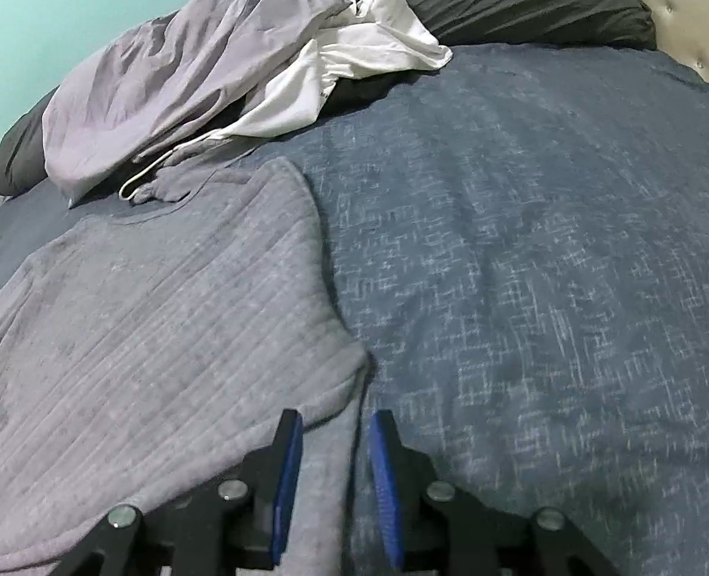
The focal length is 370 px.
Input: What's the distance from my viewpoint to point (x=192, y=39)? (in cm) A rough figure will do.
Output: Depth: 47 centimeters.
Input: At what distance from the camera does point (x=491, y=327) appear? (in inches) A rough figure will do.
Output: About 8 inches.
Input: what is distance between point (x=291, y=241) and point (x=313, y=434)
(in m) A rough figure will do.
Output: It's about 0.13 meters.
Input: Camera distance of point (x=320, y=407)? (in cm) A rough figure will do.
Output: Maybe 18 centimeters.
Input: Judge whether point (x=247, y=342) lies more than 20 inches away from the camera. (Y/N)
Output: N
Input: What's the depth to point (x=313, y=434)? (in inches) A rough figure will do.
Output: Around 7 inches.
